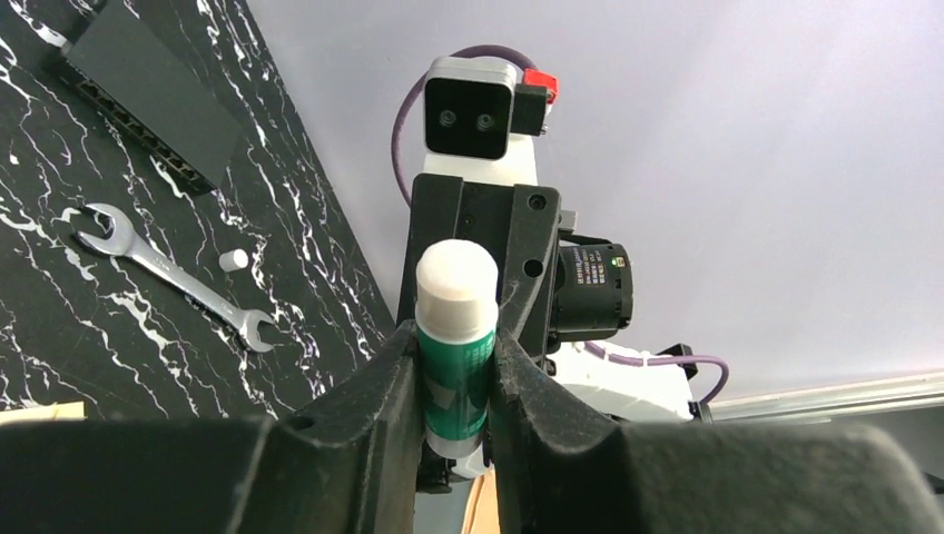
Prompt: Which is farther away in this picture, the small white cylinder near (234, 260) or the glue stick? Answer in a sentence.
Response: Of the two, the small white cylinder near (234, 260) and the glue stick, the farther is the small white cylinder.

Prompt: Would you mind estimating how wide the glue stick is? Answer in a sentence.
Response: The estimated width of the glue stick is 0.7 in.

